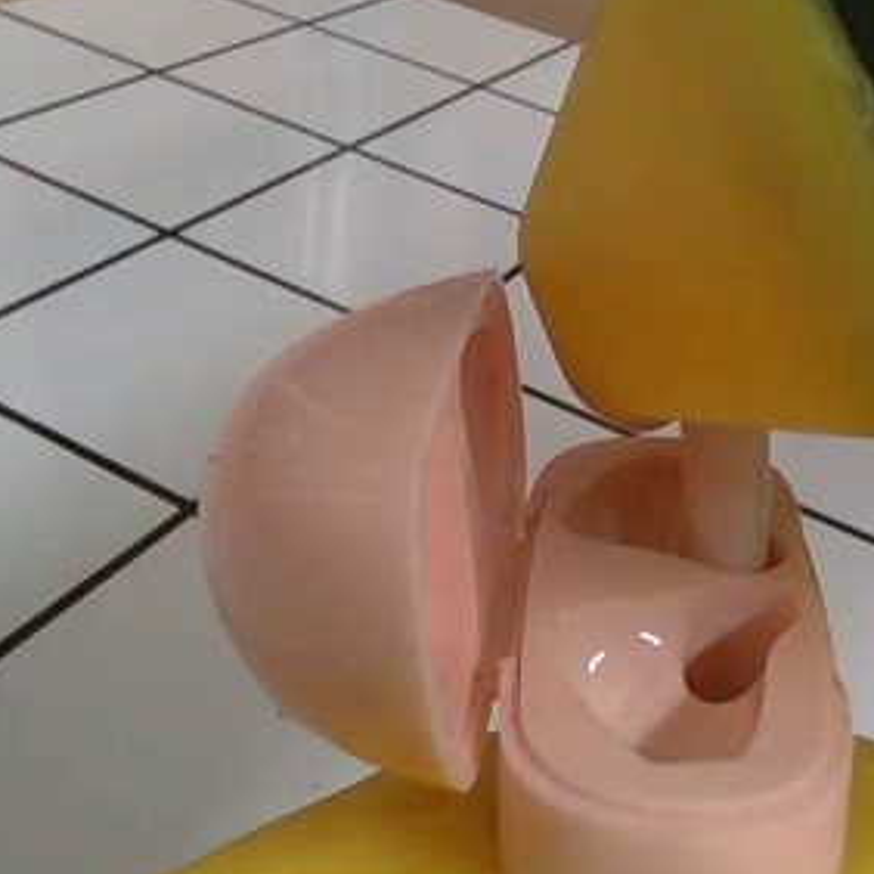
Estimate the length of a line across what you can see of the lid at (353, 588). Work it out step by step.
True span ≈ 2.7 cm
Endpoints: (340, 744), (379, 305)
Span in the image = sqrt((379 - 340)^2 + (744 - 305)^2) = 441 px
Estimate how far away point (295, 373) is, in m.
0.071
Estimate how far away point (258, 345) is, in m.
0.365
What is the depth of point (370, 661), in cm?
6.2
